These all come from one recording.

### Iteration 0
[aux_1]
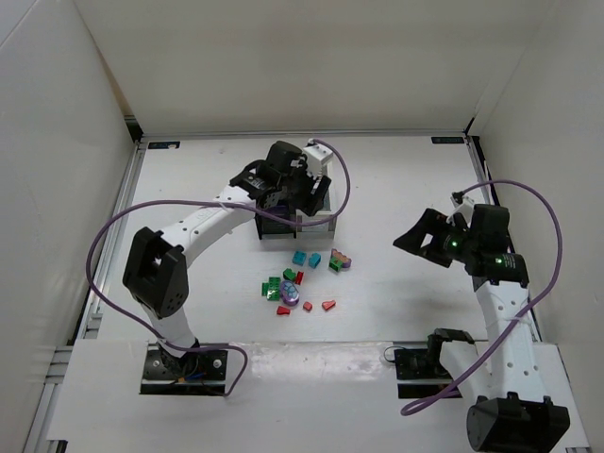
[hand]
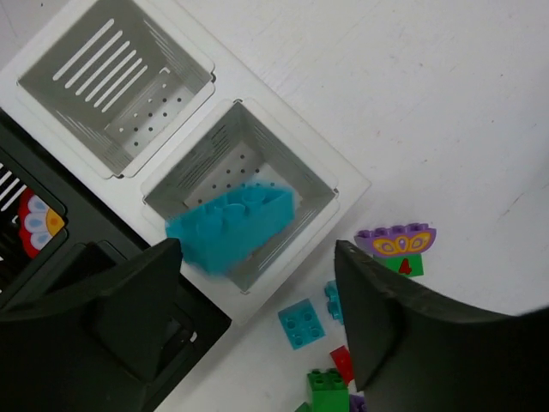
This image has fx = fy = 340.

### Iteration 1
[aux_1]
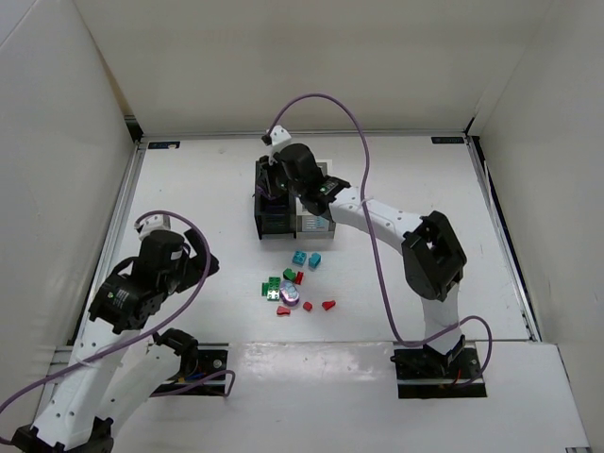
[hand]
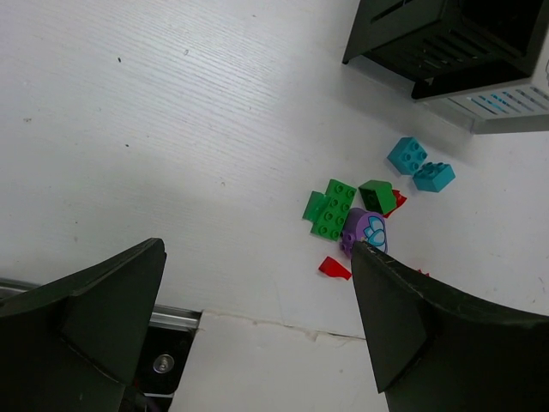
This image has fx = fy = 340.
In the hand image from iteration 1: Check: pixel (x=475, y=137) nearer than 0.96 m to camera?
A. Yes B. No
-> A
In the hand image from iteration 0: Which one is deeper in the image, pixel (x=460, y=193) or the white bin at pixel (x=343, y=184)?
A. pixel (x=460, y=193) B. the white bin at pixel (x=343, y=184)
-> A
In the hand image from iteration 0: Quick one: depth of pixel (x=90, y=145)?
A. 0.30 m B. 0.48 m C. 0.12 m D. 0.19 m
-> D
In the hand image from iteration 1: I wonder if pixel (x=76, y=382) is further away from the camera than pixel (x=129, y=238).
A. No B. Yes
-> A
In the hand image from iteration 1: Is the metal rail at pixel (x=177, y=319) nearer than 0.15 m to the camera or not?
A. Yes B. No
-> B
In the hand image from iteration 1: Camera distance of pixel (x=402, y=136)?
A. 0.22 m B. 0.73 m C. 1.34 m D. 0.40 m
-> D
